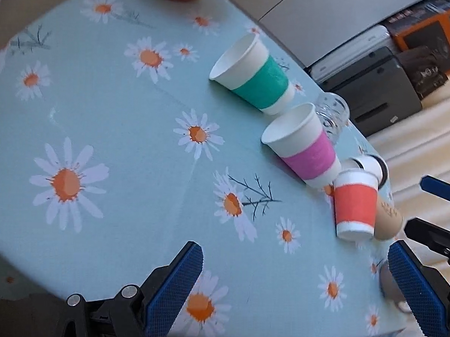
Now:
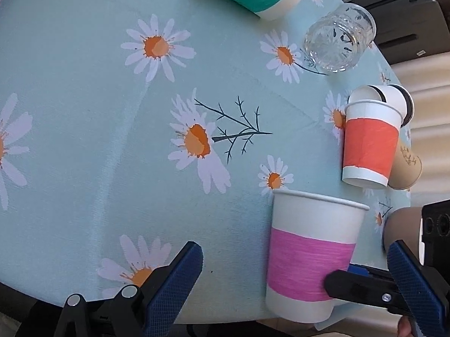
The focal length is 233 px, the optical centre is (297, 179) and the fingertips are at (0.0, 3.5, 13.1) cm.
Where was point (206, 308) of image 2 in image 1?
[244, 330]
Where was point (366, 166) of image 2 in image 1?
[355, 221]
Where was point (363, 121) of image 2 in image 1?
[348, 187]
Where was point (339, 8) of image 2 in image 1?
[319, 98]
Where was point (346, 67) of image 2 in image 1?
[329, 146]
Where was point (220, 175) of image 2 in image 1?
[249, 229]
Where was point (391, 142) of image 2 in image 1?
[372, 200]
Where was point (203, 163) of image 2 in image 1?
[238, 220]
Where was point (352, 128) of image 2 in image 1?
[340, 193]
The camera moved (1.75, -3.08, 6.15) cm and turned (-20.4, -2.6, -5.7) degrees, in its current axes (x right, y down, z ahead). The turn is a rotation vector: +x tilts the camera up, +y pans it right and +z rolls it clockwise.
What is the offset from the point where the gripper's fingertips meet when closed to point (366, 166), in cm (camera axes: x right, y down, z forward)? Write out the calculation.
Match in image 1: (355, 221)
Lens distortion: too large to triangulate
Depth by eye ≈ 23.6 cm
Right of the camera ≈ 7.3 cm
Down from the camera ≈ -1.3 cm
Offset = (right, down, depth) − fingertips = (7.3, -1.3, 23.6) − (0.0, 3.5, 13.1) = (7.3, -4.8, 10.5) cm
Between the fingers? no
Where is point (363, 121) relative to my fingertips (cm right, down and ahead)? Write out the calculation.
Match in image 1: (348, 187)
Lens distortion: too large to triangulate
Depth by eye ≈ 24.5 cm
Right of the camera ≈ 7.4 cm
Down from the camera ≈ -6.3 cm
Offset = (right, down, depth) − fingertips = (7.4, -6.3, 24.5) − (0.0, 3.5, 13.1) = (7.4, -9.8, 11.4) cm
Between the fingers? no
